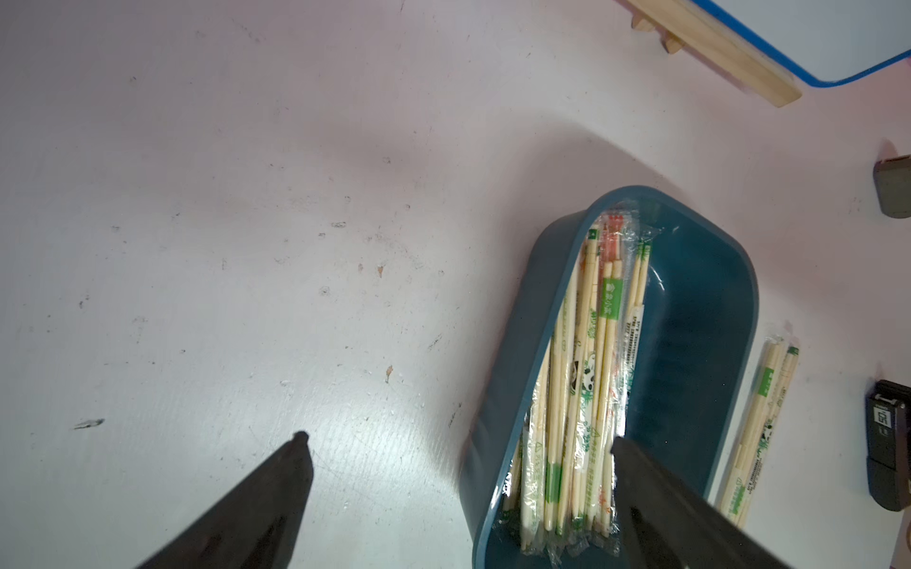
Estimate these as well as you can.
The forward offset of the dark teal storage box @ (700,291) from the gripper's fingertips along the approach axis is 6 in.
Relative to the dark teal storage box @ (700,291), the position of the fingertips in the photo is lower.
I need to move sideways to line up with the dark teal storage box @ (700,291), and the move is 8 in right.
